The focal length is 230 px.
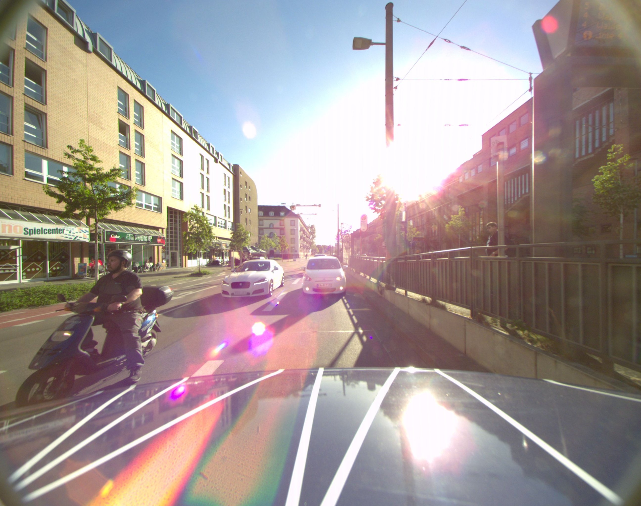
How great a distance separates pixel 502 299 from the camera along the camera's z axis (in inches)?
100.0

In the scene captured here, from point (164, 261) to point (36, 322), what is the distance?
865 inches

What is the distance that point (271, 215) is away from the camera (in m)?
79.8

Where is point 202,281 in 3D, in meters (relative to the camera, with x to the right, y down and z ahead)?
(-8.79, 1.94, 16.62)

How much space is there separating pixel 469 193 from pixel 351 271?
132 ft

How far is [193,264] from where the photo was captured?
31463mm

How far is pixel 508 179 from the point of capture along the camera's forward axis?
8.25ft

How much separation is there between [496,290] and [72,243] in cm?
2437

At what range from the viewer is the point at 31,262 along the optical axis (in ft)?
46.2

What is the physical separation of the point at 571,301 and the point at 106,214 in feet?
56.5

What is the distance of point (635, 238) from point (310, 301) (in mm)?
26742

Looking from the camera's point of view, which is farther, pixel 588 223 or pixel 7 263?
pixel 588 223

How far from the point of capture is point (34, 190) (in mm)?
13603

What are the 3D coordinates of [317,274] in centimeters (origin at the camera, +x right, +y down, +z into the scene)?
(-15, 75, 876)

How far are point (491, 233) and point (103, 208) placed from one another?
16.4m

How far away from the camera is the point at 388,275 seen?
684 cm

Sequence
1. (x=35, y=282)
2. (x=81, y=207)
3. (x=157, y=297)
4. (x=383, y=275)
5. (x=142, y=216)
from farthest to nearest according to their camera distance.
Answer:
(x=142, y=216) > (x=35, y=282) > (x=81, y=207) > (x=383, y=275) > (x=157, y=297)

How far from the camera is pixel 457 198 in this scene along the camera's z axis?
45284 millimetres

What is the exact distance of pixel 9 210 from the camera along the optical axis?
12.9 meters

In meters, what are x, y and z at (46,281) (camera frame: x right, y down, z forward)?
(-18.12, 1.73, 14.84)

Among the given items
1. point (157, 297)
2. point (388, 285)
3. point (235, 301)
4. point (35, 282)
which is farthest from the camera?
point (35, 282)

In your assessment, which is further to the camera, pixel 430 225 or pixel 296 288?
pixel 430 225
